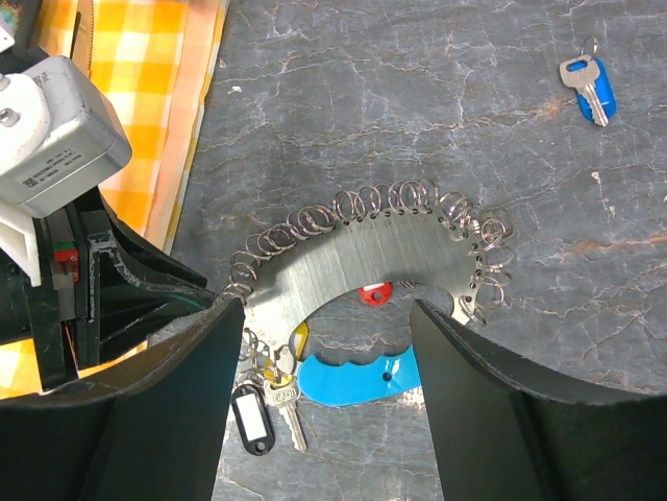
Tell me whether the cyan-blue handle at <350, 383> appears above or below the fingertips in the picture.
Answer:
below
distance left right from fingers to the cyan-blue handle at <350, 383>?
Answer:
0.015 m right
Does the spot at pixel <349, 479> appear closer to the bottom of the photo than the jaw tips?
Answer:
yes
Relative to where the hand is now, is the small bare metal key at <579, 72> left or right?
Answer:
right
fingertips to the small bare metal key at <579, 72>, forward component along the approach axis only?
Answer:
approx. 0.194 m
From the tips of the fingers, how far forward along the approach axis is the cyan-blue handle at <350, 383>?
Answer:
approx. 0.027 m
